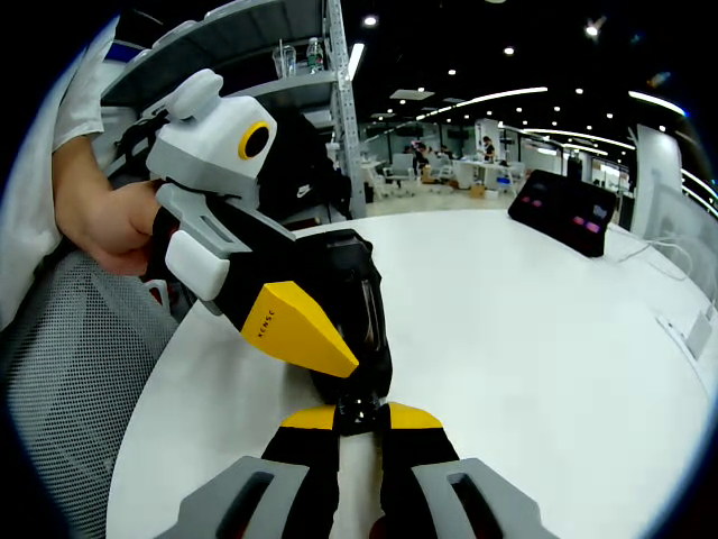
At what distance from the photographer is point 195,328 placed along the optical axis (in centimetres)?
22.4

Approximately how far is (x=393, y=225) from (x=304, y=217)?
0.622m

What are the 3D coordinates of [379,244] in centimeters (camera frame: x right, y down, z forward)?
(2.9, -6.7, 38.5)

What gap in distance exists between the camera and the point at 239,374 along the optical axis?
0.550ft

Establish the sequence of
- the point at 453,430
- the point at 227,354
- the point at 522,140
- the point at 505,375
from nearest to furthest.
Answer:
the point at 453,430 → the point at 505,375 → the point at 227,354 → the point at 522,140

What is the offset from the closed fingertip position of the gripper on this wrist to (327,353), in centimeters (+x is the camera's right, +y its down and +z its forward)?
(-1.9, -3.3, -2.7)

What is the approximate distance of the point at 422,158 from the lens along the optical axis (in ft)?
15.315

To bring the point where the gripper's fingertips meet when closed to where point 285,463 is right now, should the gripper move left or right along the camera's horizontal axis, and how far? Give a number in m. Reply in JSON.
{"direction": "left", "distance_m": 0.027}

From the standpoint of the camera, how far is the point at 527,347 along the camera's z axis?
0.157 m

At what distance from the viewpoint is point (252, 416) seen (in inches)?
5.28

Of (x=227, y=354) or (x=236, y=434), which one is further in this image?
(x=227, y=354)

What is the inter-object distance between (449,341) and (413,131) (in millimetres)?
6040

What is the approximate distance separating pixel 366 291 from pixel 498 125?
623.2 centimetres

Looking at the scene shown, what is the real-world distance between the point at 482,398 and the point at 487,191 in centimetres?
446.5

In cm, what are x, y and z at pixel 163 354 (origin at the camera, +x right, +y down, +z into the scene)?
(-21.9, 7.6, 18.6)

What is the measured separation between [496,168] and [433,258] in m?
4.559

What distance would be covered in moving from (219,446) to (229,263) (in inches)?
4.91

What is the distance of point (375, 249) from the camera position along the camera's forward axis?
365mm

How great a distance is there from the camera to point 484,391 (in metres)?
0.134

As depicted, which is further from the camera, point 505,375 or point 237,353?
point 237,353

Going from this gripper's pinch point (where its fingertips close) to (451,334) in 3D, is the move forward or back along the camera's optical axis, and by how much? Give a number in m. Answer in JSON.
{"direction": "forward", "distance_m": 0.062}

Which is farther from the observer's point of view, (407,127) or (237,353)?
(407,127)

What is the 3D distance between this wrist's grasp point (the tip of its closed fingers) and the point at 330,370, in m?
0.037

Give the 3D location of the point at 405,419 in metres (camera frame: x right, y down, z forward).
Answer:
(0.018, 0.056, 0.088)

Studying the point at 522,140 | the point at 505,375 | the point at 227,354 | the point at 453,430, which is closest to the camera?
the point at 453,430

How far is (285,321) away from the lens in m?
0.090

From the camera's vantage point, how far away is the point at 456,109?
4.276 metres
